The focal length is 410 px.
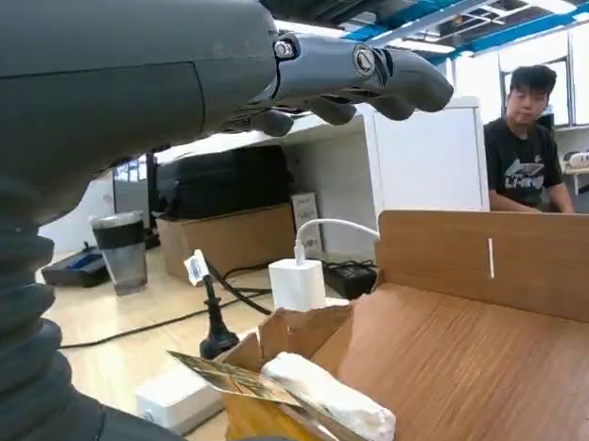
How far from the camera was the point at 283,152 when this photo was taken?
89.0 centimetres

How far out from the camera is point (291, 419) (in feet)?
0.620

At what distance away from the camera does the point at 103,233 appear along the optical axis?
75.6 centimetres

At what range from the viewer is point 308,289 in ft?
1.237

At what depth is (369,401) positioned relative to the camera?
0.688ft

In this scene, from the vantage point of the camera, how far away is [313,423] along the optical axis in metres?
0.176

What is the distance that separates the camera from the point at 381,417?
198 millimetres

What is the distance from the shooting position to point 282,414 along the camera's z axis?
0.195m

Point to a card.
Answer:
(234, 380)
